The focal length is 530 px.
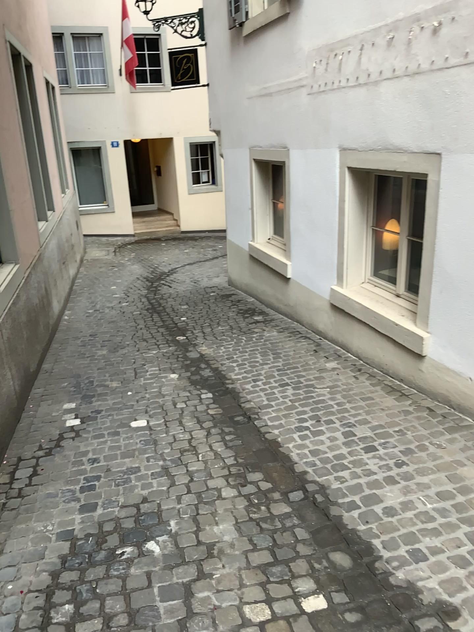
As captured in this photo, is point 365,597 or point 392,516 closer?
point 365,597

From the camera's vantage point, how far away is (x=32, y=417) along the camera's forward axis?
3.74m

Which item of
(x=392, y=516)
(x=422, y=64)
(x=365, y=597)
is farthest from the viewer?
(x=422, y=64)

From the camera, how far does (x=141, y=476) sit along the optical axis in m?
2.90

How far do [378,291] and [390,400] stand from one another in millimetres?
1138

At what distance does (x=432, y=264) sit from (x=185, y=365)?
2.23 meters

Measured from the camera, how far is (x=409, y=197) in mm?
3910

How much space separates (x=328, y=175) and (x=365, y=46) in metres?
1.10

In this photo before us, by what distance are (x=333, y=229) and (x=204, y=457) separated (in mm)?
2504

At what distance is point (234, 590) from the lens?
6.68ft

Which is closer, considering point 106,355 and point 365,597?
point 365,597

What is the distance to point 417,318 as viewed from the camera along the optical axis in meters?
3.85

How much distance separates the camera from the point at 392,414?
339 cm

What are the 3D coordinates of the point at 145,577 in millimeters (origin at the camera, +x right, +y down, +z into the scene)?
(-361, 1075, 2111)

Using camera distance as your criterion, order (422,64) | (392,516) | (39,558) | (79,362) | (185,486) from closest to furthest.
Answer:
1. (39,558)
2. (392,516)
3. (185,486)
4. (422,64)
5. (79,362)

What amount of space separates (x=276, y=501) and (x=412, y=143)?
7.93ft

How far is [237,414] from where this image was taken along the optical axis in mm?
3607

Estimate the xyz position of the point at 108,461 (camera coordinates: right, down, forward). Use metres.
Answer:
(-0.74, 0.89, 3.08)

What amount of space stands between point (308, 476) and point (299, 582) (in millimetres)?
767

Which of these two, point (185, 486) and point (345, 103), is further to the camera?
point (345, 103)

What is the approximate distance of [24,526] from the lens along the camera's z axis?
98.7 inches

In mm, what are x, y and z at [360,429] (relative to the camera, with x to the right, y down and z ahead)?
(765, 740, 3242)

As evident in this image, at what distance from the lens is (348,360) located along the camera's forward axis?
4441 millimetres
